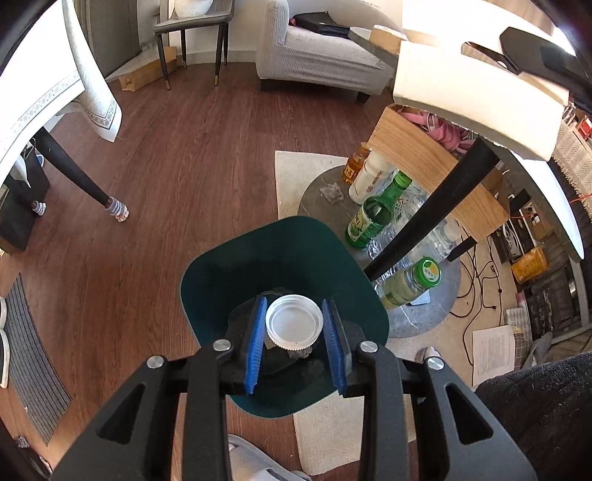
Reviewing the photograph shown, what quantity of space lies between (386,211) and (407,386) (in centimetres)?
36.9

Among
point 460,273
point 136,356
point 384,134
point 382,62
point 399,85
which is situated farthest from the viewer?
point 382,62

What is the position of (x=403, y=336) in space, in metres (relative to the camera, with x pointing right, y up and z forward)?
(0.232, -0.192, 0.413)

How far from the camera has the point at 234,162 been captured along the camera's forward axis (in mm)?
721

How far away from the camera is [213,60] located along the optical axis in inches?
45.36

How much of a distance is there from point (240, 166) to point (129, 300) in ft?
1.762

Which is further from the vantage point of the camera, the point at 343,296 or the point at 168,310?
the point at 168,310

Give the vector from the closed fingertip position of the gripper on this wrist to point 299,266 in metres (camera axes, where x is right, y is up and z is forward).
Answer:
(0.010, -0.006, 0.300)

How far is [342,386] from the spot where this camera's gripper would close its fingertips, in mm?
66

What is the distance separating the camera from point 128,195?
59.5cm

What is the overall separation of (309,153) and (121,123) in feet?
3.112

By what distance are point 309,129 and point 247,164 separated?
34.6cm

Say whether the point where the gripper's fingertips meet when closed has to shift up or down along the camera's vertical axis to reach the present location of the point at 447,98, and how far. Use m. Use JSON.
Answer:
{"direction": "up", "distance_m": 0.089}

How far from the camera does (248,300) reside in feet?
1.704

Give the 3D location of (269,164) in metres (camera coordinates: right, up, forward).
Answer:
(-0.083, 0.276, 0.739)

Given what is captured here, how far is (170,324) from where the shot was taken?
0.465 m

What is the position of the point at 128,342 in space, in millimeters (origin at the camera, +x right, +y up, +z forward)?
(-411, -242, 417)

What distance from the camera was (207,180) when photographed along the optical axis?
66.9cm

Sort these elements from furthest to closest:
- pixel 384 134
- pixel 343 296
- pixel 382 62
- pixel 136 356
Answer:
pixel 382 62
pixel 136 356
pixel 343 296
pixel 384 134

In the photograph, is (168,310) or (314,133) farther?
(314,133)

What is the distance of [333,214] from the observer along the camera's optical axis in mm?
514

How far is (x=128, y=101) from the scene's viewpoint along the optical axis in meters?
0.854

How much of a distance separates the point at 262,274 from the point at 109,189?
2.163 feet

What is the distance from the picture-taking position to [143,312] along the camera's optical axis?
46.0cm

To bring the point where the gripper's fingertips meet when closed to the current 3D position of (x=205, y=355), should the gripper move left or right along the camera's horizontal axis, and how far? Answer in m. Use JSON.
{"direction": "left", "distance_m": 0.031}

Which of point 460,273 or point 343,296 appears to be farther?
point 460,273

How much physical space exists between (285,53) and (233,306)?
40.72 inches
